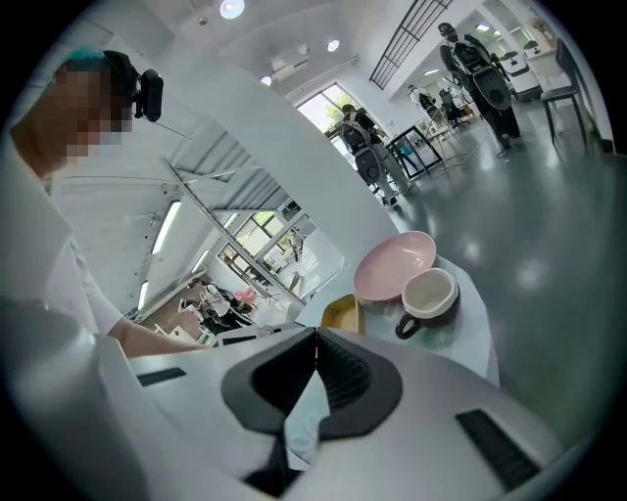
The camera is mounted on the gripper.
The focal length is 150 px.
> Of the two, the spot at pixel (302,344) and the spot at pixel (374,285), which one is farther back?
The spot at pixel (374,285).
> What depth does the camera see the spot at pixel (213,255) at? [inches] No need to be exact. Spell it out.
One hundred seventy-three inches.
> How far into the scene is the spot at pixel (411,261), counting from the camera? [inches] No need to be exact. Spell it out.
Fourteen inches.
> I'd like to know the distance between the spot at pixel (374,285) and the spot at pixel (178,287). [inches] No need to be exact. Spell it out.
Two hundred forty-two inches.
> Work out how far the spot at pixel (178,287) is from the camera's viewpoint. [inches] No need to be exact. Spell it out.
One hundred fifty-seven inches.
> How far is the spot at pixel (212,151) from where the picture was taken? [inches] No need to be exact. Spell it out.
Thirty-four inches.
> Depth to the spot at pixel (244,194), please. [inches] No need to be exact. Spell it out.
Forty-one inches.
